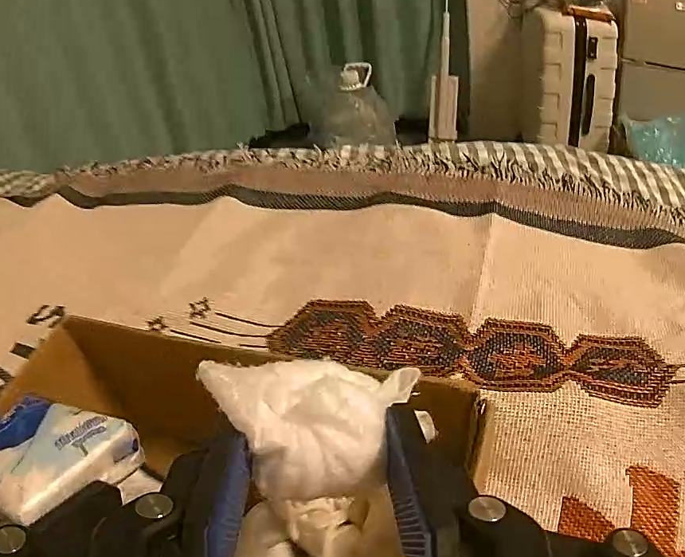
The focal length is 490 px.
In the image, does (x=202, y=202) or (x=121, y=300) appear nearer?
(x=121, y=300)

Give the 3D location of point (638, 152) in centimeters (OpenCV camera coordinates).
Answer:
(86.3, -36.6, 120.8)

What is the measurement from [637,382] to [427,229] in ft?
0.655

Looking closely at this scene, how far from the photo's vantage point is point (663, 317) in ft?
0.914

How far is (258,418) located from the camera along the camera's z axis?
0.110 m

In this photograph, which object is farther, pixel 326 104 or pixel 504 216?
pixel 326 104

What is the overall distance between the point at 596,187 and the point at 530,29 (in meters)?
1.364

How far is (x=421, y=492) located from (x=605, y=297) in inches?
11.20

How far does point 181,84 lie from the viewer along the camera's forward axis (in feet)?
4.884

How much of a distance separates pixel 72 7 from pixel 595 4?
1530 millimetres

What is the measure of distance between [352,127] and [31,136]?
37.71 inches

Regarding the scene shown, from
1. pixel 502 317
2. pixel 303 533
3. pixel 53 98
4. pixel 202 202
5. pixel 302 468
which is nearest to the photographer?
pixel 302 468

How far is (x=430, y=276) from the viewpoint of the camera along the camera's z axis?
0.348m

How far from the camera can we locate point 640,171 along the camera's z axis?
426mm

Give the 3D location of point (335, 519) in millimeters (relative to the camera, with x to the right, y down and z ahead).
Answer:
(-2, 104, 194)

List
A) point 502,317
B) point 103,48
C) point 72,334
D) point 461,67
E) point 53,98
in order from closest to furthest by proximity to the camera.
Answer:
1. point 72,334
2. point 502,317
3. point 53,98
4. point 103,48
5. point 461,67

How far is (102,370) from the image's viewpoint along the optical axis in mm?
245

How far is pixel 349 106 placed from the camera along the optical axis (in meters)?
1.494

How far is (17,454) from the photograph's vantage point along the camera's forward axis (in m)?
0.127

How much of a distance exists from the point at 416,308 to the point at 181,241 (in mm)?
219

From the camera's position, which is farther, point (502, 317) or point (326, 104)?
point (326, 104)

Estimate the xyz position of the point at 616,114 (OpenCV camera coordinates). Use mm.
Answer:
(917, -544, 1385)

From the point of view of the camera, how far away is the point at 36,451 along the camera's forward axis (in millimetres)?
128
